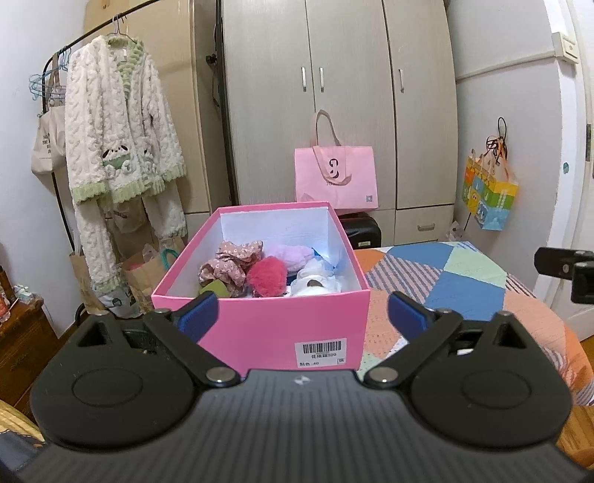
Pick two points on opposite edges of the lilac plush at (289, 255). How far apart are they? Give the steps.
Actual size ~ 4.1 cm
Edges: (289, 272), (290, 245)
Size in the image = sqrt((290 - 289)**2 + (272 - 245)**2) = 27 px
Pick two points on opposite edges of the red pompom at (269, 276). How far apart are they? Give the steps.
Actual size ~ 5.7 cm
Edges: (246, 276), (286, 276)
Size in the image = 286 - 246 = 40 px
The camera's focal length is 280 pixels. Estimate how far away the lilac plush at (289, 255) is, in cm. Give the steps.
Distance = focal length * actual size / size in the image = 280 * 4.1 / 27 = 42.5 cm
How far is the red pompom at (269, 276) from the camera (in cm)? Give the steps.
Distance = focal length * actual size / size in the image = 280 * 5.7 / 40 = 39.9 cm
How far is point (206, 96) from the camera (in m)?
1.18
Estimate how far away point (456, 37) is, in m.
0.95
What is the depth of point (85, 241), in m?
0.74
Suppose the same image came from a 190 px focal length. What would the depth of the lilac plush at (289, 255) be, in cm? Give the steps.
Distance = focal length * actual size / size in the image = 190 * 4.1 / 27 = 28.9 cm
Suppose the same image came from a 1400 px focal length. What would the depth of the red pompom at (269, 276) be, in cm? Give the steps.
Distance = focal length * actual size / size in the image = 1400 * 5.7 / 40 = 199.5 cm
